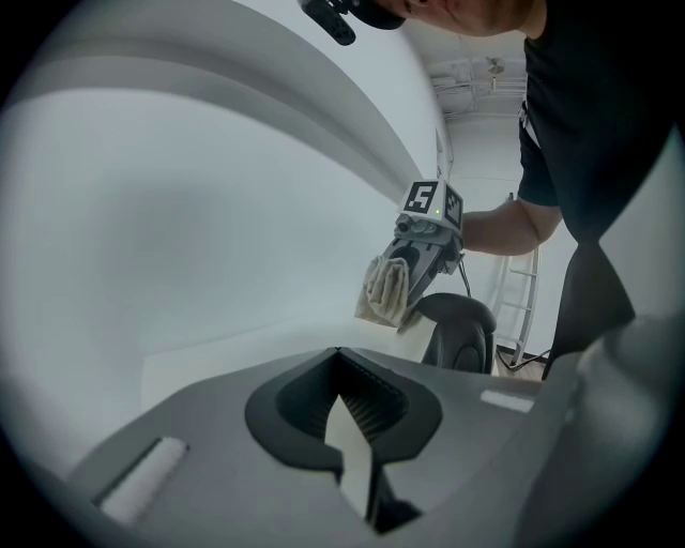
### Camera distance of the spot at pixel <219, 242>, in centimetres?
29.4 cm

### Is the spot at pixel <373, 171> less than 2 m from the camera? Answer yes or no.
yes

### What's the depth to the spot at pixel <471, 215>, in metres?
0.257 m

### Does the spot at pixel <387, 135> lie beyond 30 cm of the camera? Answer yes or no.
yes

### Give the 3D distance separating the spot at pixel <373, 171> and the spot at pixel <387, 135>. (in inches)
7.2 in

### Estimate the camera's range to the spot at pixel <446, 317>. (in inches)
4.9 in

